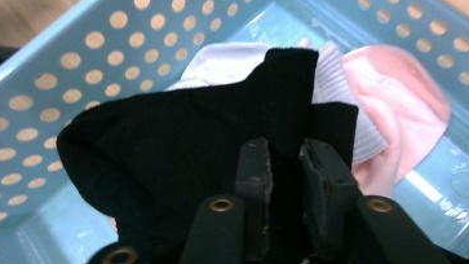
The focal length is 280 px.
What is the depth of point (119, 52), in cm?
14.9
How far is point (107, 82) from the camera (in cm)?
15.6
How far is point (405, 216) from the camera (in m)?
0.065
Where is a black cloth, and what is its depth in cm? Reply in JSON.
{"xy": [149, 146], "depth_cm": 16.7}
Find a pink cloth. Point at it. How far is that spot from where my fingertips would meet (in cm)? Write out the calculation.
Where the fingertips would meet: at (282, 159), depth ≈ 11.2 cm
Pink cloth: at (402, 100), depth ≈ 16.2 cm
Ahead = object depth - fingertip depth = 16.2 - 11.2 = 5.0 cm
Right of the fingertips ≈ 7.3 cm
Down from the fingertips ≈ -3.1 cm
Total distance = √(ahead² + right² + down²) = √(5.0² + 7.3² + (-3.1)²) = 9.4 cm
